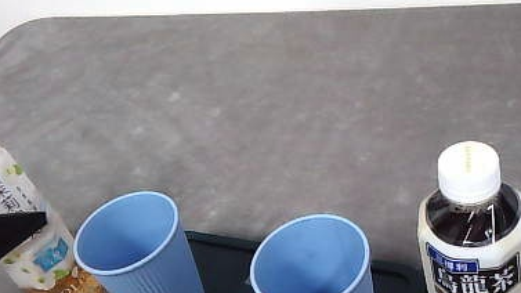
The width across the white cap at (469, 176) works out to 2.9 cm.
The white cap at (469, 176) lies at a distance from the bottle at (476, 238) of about 3.4 cm.
